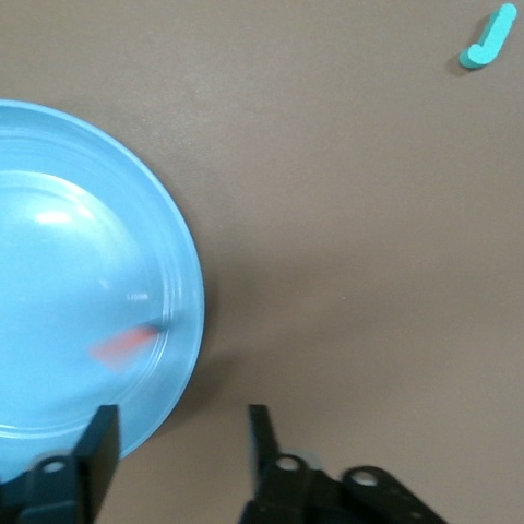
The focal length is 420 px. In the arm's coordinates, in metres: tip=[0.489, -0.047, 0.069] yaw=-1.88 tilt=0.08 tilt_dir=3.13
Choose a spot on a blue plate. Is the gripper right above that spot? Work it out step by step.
Blue plate: pixel (20, 240)
Going straight down, the gripper lands at: (185, 372)
Gap right in the picture ≈ -0.087 m
Gap up in the picture ≈ 0.068 m
Picture right, in the arm's axes = (cos(yaw), sin(yaw)) = (cos(-1.88), sin(-1.88)) = (-0.304, -0.953)
Picture up, in the arm's axes = (-sin(yaw), cos(yaw)) = (0.953, -0.304)
Move = gap right × picture right + gap up × picture up = -0.087 × (-0.304, -0.953) + 0.068 × (0.953, -0.304) = (0.091, 0.062) m
Goal = tip + move = (0.489, -0.047) + (0.091, 0.062) = (0.580, 0.015) m
Length of the move = √(0.091² + 0.062²) = 0.110 m
Lined up (within 0.02 m)? 0.110 ≥ 0.02, so no
